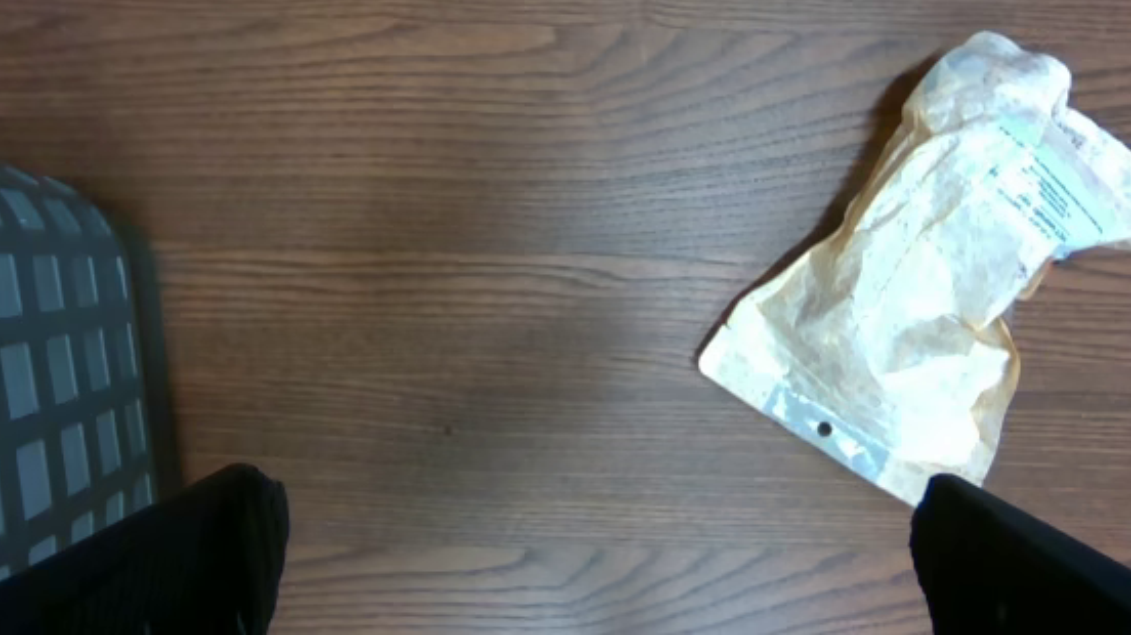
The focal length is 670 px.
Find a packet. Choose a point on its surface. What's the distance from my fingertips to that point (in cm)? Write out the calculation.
Where the fingertips would meet: at (586, 503), depth ≈ 9.5 cm
Packet: at (861, 349), depth ≈ 33.1 cm
Ahead = object depth − fingertip depth = 33.1 − 9.5 = 23.6 cm
Right of the fingertips ≈ 13.5 cm
Down from the fingertips ≈ 0.7 cm
Total distance = √(ahead² + right² + down²) = √(23.6² + 13.5² + 0.7²) = 27.2 cm
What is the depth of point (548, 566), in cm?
36.7
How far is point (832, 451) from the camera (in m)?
0.351
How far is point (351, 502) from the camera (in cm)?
36.3
